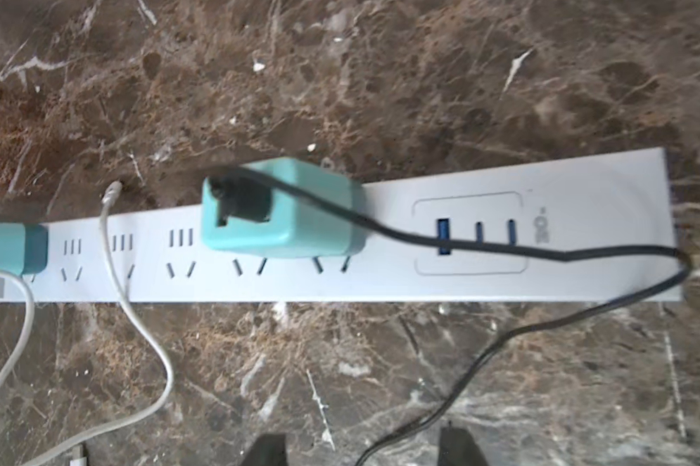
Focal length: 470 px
<question>If the long grey power strip seen at (x=581, y=202) were stacked directly on top of the teal charger seen at (x=252, y=220), which way would the long grey power strip seen at (x=581, y=202) have to shift sideways in the image: right or left?</question>
<answer>left</answer>
<question>Suppose the picture is spun 180°: on which side of the long grey power strip seen at (x=581, y=202) does the teal charger seen at (x=252, y=220) land, left or right?</question>
<answer>right</answer>
